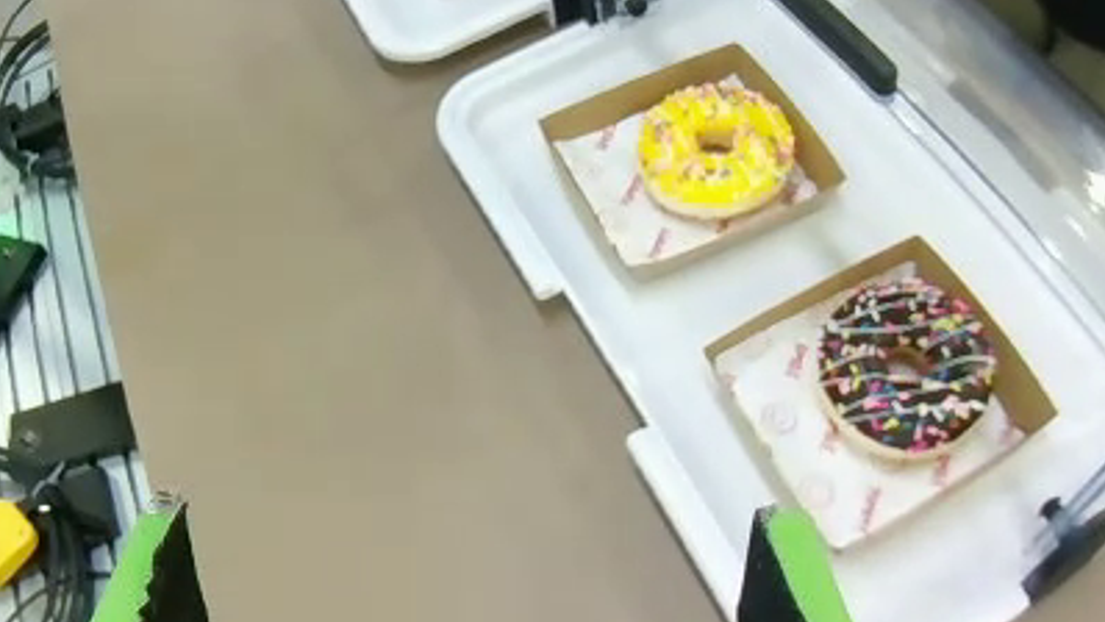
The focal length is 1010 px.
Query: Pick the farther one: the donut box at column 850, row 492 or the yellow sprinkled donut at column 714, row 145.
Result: yellow sprinkled donut
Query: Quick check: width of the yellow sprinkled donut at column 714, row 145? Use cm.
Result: 9.1
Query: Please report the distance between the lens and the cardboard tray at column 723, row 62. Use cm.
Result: 61.9
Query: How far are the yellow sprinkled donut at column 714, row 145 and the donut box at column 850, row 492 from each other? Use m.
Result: 0.233
